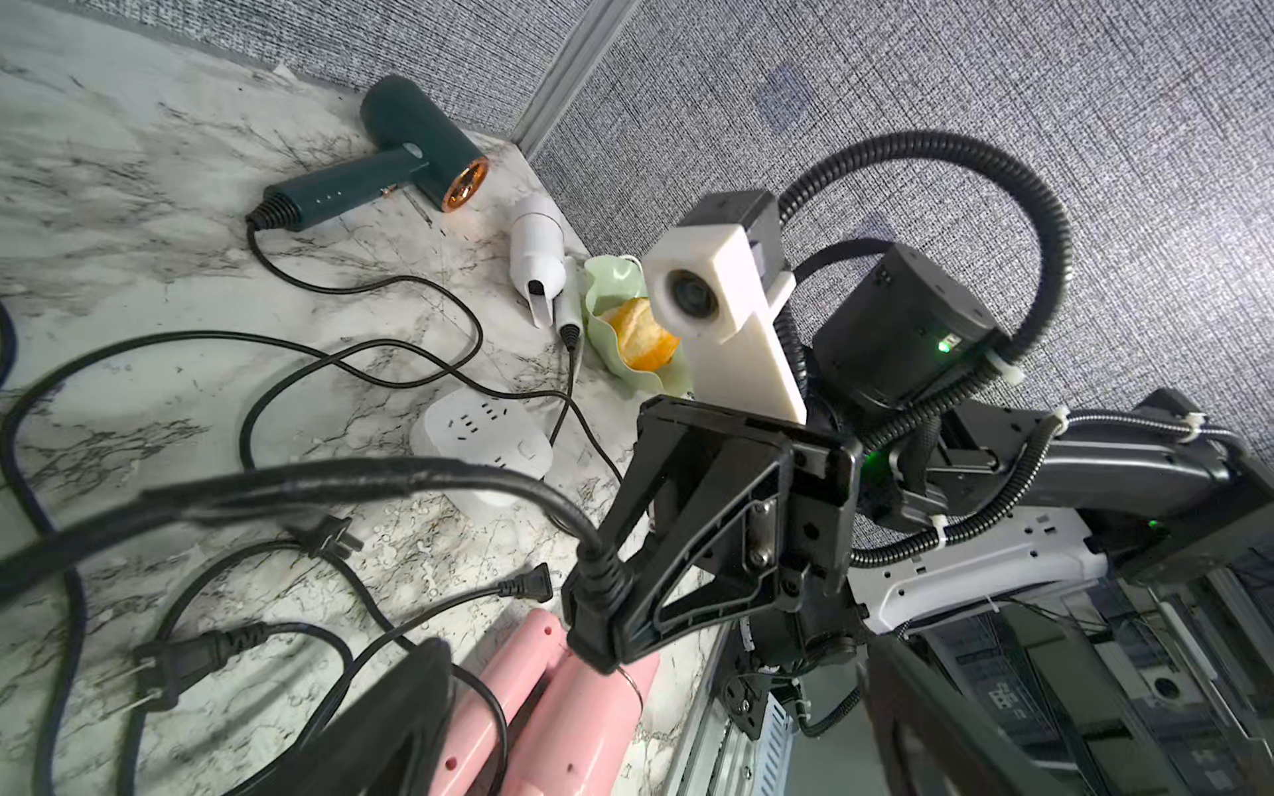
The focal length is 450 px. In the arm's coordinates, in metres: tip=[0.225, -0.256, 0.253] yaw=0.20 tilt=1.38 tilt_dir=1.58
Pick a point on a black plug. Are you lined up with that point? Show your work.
Black plug: at (597, 594)
Going straight down, the gripper lands: below the image
Error right in the image ~ 0.002 m
Error up in the image ~ 0.021 m
Image right, in the arm's axes = (cos(yaw), sin(yaw)) = (cos(0.20), sin(0.20)) = (0.980, 0.199)
Image up, in the arm's axes = (-sin(yaw), cos(yaw)) = (-0.199, 0.980)
Move = error right * image right + error up * image up = 0.002 * (0.980, 0.199) + 0.021 * (-0.199, 0.980) = (-0.002, 0.021) m
Goal = tip + move = (0.225, -0.256) + (-0.002, 0.021) = (0.223, -0.235) m
Length of the move = sqrt((-0.002)**2 + 0.021**2) = 0.021 m
Lined up (within 0.02 m)? 0.021 >= 0.02, so no
